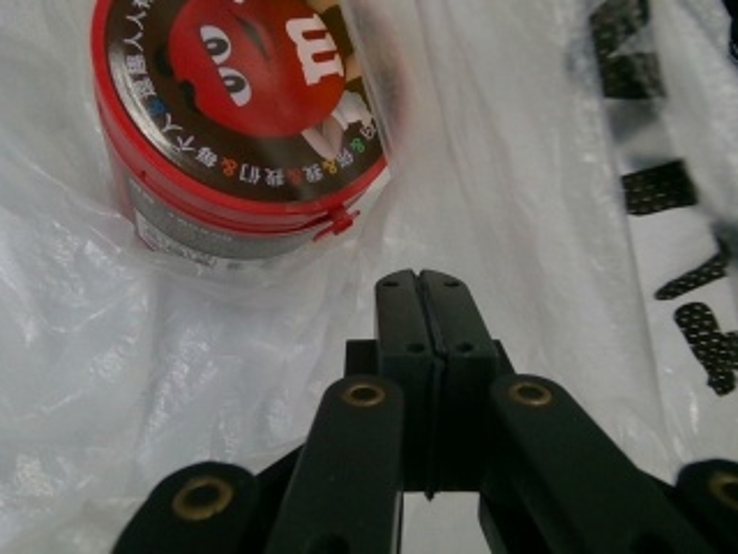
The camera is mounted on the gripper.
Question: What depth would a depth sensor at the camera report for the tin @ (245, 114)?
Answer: 3.8 inches

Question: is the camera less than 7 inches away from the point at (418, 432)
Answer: Yes

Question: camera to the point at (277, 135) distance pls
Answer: 3.9 inches

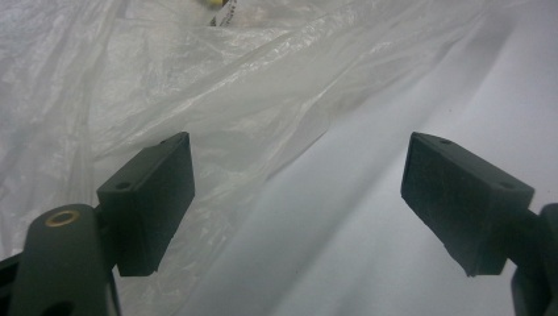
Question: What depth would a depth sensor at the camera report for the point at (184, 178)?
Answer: 3.9 inches

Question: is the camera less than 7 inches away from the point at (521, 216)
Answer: Yes

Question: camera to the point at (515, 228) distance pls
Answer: 2.9 inches

